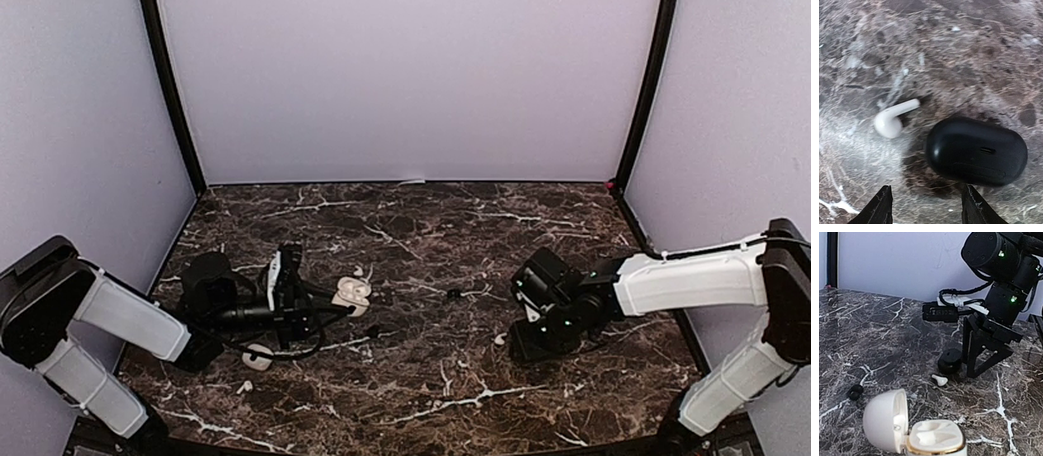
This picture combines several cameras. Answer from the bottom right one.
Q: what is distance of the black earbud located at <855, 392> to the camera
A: around 0.334 metres
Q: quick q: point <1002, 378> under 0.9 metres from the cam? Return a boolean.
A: true
